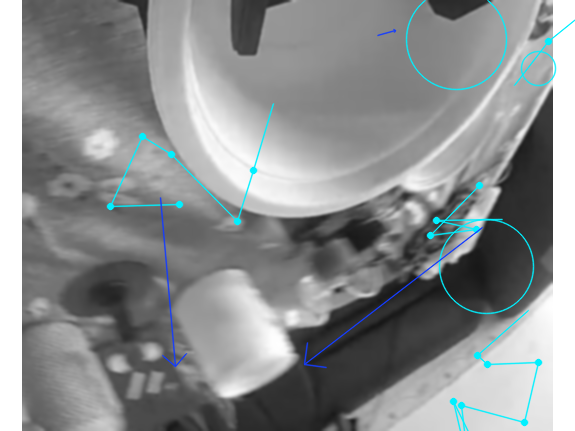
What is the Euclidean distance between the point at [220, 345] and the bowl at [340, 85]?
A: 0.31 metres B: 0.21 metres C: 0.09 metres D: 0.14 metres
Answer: A
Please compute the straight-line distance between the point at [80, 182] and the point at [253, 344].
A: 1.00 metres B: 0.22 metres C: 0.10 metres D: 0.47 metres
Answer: B
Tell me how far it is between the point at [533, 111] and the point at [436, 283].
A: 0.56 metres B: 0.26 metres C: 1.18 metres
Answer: C
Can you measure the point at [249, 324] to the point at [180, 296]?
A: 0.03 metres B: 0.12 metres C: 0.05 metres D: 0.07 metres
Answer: D
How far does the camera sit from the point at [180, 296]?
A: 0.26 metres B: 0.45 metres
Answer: B
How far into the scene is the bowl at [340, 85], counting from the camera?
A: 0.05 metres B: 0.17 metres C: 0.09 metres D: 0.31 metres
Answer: B
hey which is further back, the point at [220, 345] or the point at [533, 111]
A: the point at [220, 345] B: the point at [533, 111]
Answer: B
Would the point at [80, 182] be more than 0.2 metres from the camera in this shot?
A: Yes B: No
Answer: A
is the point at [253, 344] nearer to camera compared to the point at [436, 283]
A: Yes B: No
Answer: A
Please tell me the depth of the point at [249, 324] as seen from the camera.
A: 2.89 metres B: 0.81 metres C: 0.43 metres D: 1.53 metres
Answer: C
